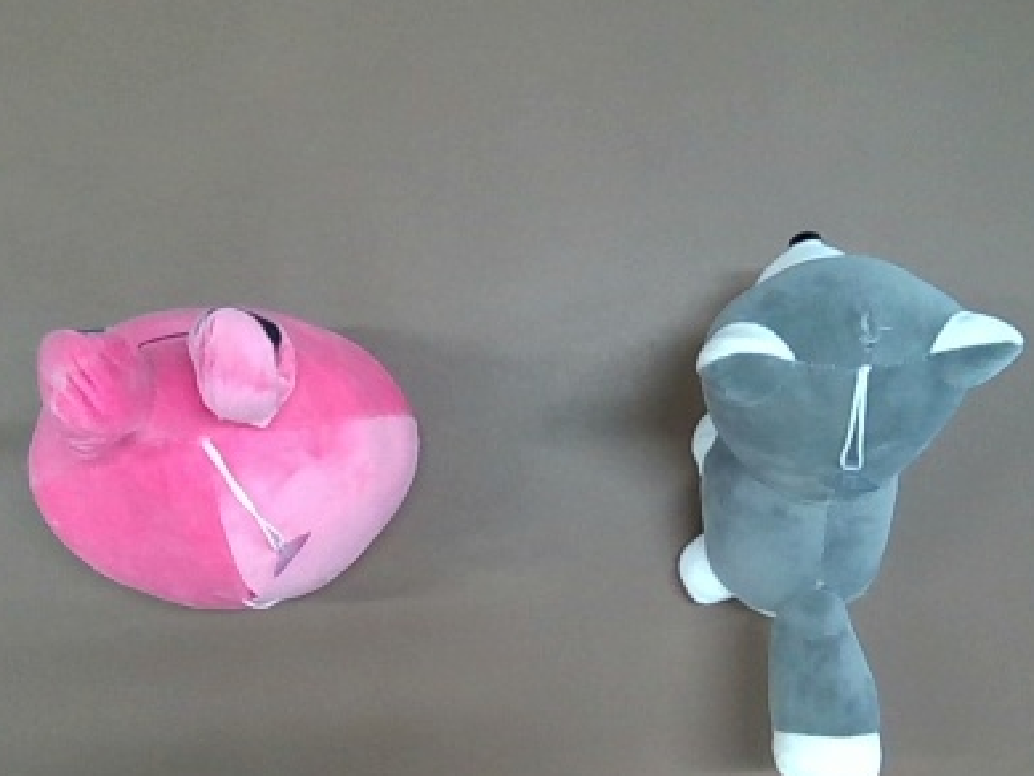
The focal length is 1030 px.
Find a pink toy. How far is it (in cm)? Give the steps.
Pixel: (227, 453)
Edges: (30, 458), (415, 458)
Size in the image = 415 - 30 = 385 px
True size: about 18.5 cm
Depth = focal length * true size / size in the image = 1030 * 18.5 / 385 = 49.5 cm
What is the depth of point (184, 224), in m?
0.588
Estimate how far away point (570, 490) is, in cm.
60.3
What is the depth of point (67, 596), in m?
0.605
